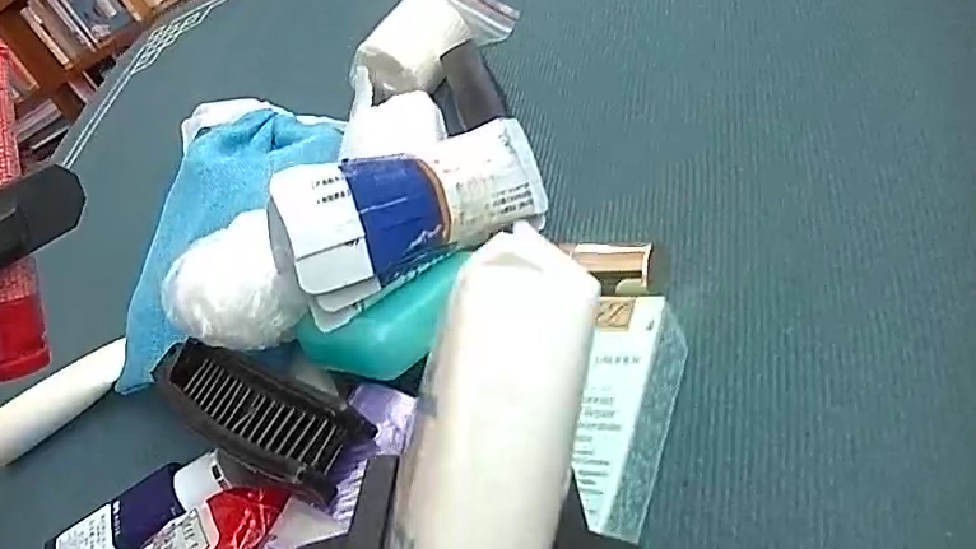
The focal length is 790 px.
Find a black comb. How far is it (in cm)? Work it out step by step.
Location: (265, 417)
Endpoints: (238, 466), (278, 372)
Span in pixels = √((278 − 238)² + (466 − 372)²) = 102 px
True span ≈ 2.7 cm
Depth = focal length × true span ÷ span in pixels = 790 × 2.7 ÷ 102 = 20.9 cm
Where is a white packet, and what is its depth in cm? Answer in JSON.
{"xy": [479, 506], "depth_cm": 7.4}
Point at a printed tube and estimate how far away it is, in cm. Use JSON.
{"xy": [409, 200], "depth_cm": 21.0}
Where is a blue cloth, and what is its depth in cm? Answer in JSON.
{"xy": [224, 187], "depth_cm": 27.5}
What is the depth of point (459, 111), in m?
0.302
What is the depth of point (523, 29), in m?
0.347
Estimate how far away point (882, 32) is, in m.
0.236
